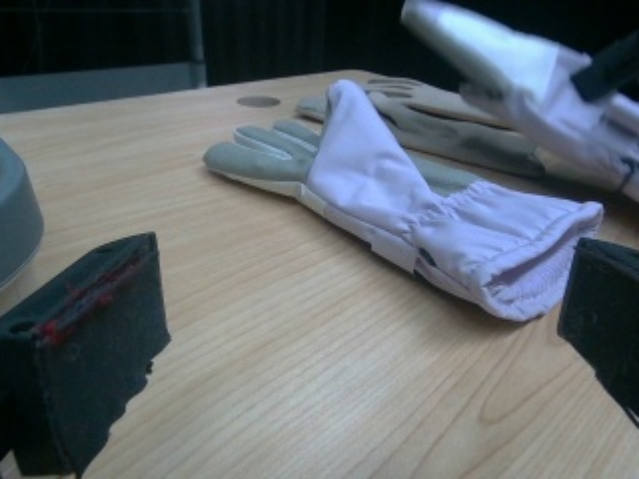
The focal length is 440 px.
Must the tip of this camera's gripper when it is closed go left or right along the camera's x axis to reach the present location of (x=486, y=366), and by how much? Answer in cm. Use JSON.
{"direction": "right", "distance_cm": 5.8}

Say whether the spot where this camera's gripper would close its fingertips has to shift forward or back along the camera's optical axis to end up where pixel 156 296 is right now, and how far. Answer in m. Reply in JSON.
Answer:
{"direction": "back", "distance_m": 0.029}

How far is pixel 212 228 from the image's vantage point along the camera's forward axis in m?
0.255

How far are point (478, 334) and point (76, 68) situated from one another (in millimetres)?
1847

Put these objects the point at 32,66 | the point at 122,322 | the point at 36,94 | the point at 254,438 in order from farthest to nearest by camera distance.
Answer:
the point at 32,66 → the point at 36,94 → the point at 254,438 → the point at 122,322

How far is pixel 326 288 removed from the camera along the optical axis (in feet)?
0.700

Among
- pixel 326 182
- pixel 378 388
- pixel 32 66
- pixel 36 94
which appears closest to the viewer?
pixel 378 388

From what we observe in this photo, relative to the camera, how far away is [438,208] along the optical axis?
0.222 m

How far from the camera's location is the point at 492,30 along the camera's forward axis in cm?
31.0

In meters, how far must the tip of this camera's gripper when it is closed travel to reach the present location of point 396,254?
0.112

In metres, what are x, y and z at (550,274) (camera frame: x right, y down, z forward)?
(0.111, 0.017, 0.208)

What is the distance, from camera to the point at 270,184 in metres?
0.289

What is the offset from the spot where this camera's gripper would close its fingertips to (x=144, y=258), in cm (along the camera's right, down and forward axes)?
(-4.3, -0.4, -3.3)

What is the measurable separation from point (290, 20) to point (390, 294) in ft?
6.026

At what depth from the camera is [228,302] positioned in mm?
200

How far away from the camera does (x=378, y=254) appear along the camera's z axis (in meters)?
0.241

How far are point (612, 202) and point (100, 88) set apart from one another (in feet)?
5.443

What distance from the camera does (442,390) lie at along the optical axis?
0.164 m

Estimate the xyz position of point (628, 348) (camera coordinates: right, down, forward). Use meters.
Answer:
(0.054, 0.019, 0.075)

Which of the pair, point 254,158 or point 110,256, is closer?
point 110,256

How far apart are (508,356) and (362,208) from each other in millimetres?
103

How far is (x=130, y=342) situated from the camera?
76mm

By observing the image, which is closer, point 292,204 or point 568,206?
point 568,206

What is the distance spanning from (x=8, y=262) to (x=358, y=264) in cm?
16.7

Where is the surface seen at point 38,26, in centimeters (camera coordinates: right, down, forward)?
(-98.1, -74.5, 151.1)

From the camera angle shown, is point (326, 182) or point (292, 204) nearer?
point (326, 182)

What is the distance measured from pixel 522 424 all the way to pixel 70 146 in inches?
14.41
